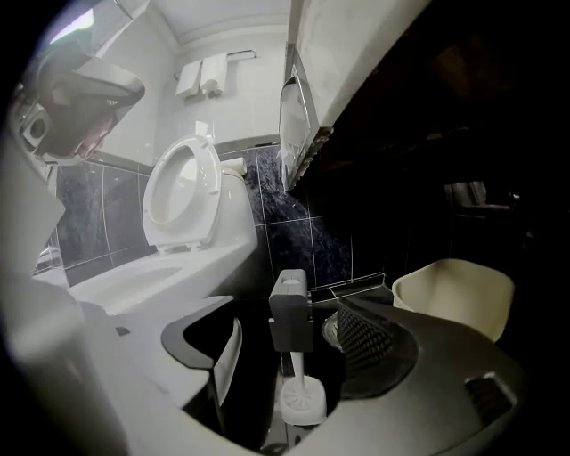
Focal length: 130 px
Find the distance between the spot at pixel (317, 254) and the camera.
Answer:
It's roughly 27.9 in from the lens.
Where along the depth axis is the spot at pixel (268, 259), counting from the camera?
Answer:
Roughly 27.6 in from the viewpoint.
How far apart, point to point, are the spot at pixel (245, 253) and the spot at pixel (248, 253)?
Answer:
About 1.6 in.
